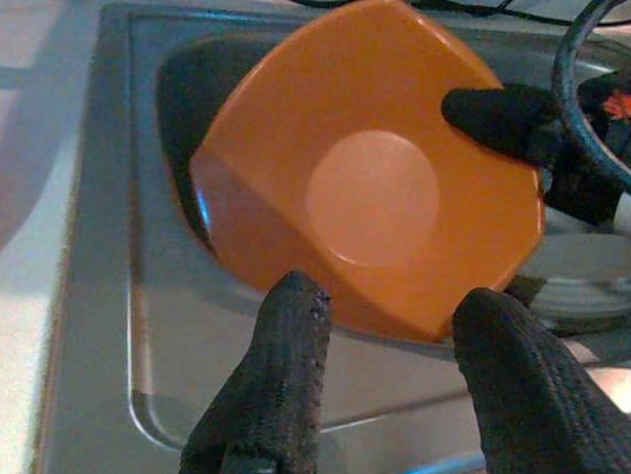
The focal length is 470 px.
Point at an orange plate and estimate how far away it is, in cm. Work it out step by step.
Location: (335, 175)
Endpoints: (246, 79), (506, 282)
Span in the image = √((506 - 246)² + (282 - 79)²) = 330 px
Real span ≈ 16.8 cm
Depth = focal length × real span / span in the image = 470 × 16.8 / 330 = 23.9 cm
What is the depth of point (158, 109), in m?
0.24
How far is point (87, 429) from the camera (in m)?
0.10
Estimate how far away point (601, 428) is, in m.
0.06
